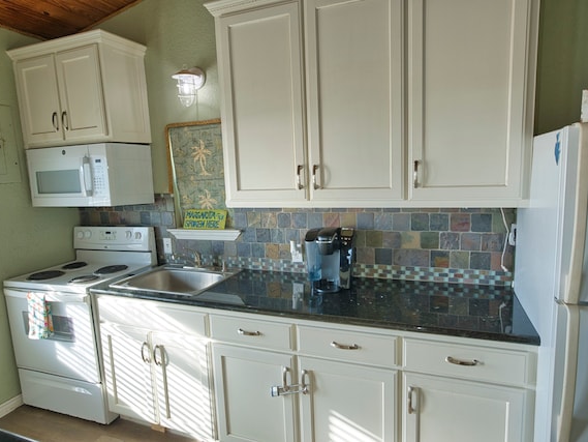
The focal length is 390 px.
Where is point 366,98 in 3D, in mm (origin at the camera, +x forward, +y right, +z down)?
(1756, 327, -550)

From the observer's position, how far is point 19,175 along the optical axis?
8.49ft

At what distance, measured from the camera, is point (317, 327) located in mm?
1745

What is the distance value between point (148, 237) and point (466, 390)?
211 cm

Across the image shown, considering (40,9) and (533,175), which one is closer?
(533,175)

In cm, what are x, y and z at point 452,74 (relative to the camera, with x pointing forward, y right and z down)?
(162, 66, -61)

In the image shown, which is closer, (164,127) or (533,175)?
(533,175)

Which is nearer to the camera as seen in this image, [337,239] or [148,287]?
[337,239]

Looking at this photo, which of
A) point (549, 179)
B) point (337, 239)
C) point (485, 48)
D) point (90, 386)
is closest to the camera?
point (549, 179)

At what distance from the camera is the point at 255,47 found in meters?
1.92

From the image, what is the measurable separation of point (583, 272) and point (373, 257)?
1122 mm

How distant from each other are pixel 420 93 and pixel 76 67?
1.99 meters

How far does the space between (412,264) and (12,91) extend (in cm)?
276

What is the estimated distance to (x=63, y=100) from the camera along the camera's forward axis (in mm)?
2389

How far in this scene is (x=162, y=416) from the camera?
2.21m

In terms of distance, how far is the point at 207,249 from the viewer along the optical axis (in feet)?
8.58

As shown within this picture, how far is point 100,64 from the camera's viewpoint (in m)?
2.27

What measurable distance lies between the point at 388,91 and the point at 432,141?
0.96ft

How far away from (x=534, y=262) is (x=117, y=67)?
2439 millimetres

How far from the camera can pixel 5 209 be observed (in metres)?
2.51

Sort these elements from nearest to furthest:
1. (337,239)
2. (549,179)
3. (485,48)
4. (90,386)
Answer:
(549,179)
(485,48)
(337,239)
(90,386)

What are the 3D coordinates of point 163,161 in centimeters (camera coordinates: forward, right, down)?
(265, -89, -40)

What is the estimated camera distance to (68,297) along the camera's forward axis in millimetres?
2261
